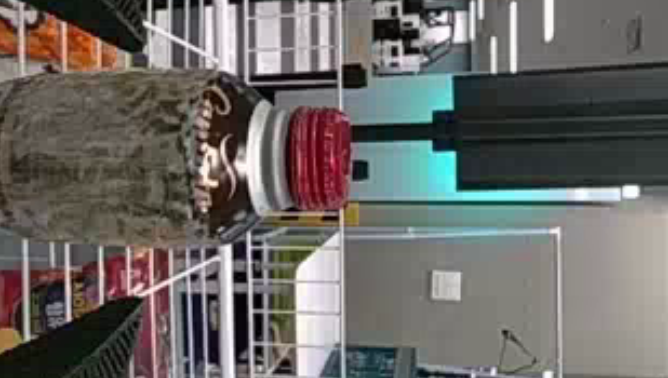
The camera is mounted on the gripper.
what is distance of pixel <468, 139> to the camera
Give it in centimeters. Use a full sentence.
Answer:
Measured from the camera, pixel <468, 139> is 123.4 centimeters away.
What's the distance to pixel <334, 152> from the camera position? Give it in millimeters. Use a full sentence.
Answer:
In camera coordinates, pixel <334, 152> has a depth of 157 millimeters.
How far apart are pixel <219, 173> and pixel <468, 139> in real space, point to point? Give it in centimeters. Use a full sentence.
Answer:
In the real scene, pixel <219, 173> and pixel <468, 139> are separated by 116.2 centimeters, point to point.
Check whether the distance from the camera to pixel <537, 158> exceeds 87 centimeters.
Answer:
yep
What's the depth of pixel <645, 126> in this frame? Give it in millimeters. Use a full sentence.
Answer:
Looking through the camera, pixel <645, 126> is about 1190 millimeters away.
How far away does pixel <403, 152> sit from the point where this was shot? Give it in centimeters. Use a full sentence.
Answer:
Pixel <403, 152> sits 205.8 centimeters from the camera.
